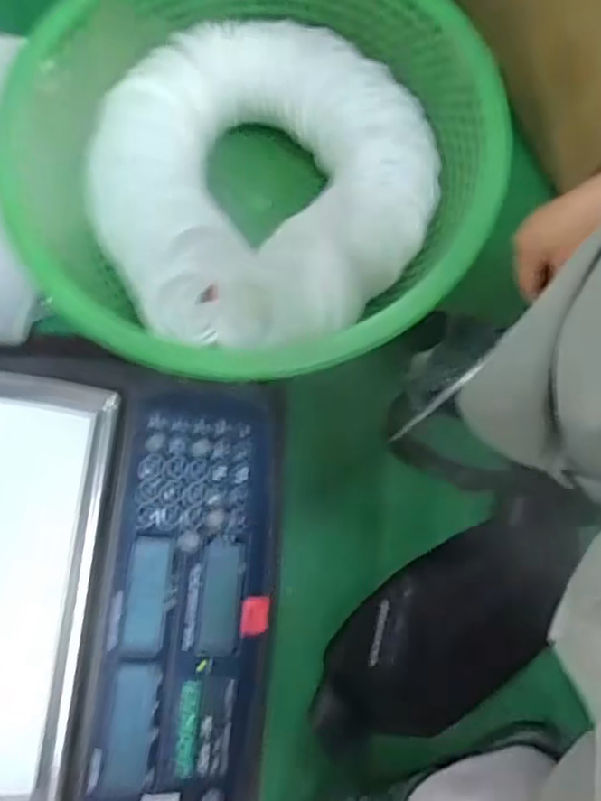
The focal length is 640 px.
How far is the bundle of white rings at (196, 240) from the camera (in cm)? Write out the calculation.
Edge pixels: (85, 184), (440, 184)
Real size ~ 32.6 cm
Apparent size = 440 - 85 = 355 px
Depth = focal length * real size / apparent size = 640 * 32.6 / 355 = 58.8 cm
